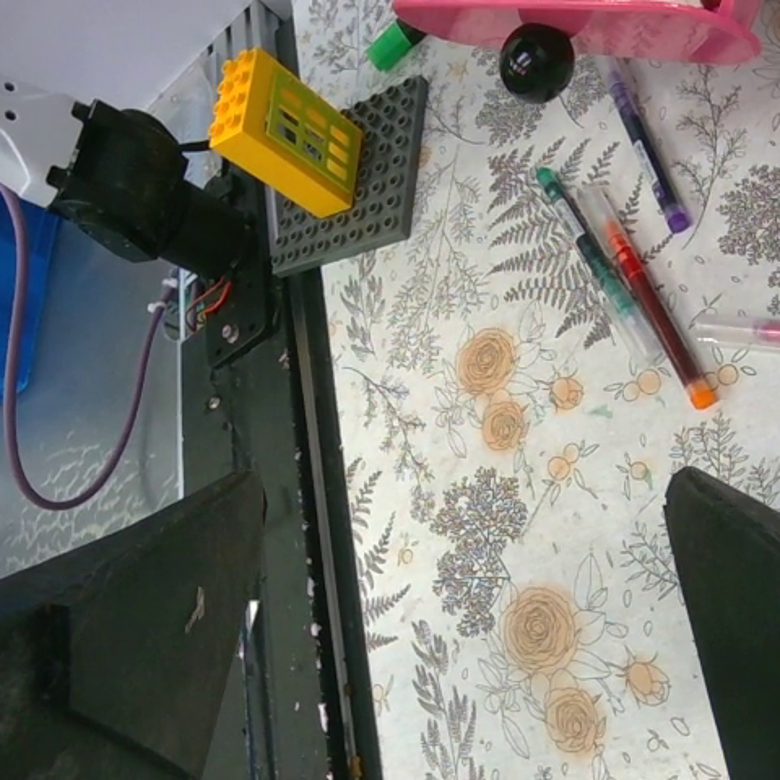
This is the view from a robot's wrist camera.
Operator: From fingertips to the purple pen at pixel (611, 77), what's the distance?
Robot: 32.6 centimetres
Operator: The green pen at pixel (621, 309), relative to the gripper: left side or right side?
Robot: right
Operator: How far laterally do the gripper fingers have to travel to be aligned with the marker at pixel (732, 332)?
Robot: 11.2 centimetres to the right
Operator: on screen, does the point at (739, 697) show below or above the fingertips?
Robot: below
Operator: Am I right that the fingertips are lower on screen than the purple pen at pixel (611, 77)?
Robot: yes
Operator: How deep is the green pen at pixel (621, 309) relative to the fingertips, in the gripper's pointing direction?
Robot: 17.3 centimetres
